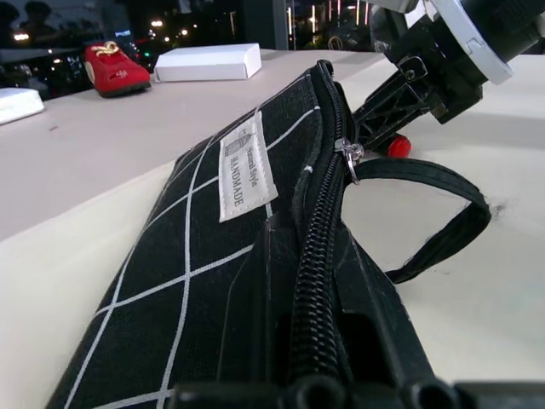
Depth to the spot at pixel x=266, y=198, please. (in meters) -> Roughly 0.128 m.
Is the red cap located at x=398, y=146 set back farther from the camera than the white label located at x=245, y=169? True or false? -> true
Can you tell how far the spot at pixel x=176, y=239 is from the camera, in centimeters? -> That's 15.4 cm.
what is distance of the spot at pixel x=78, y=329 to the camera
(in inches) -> 6.0 in, roughly.
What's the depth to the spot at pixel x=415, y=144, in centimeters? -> Estimated at 26.6 cm.
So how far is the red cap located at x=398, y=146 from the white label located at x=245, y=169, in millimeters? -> Looks like 141 mm.
